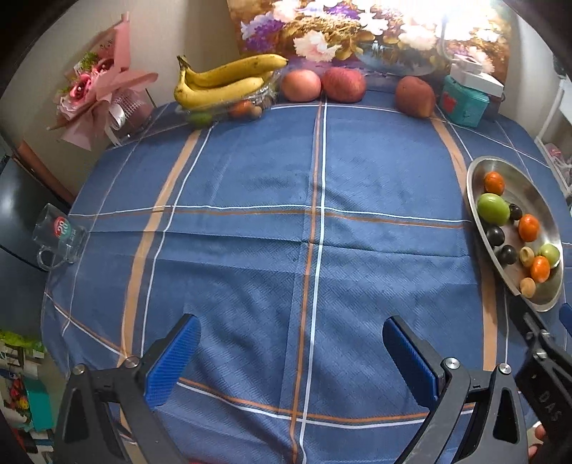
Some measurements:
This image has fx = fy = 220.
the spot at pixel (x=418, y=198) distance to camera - 0.223 m
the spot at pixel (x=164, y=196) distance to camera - 0.282 m
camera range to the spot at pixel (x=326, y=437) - 0.143 m
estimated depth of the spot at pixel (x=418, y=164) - 0.239 m
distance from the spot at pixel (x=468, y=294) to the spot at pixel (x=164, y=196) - 0.411 m
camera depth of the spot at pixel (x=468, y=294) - 0.172 m
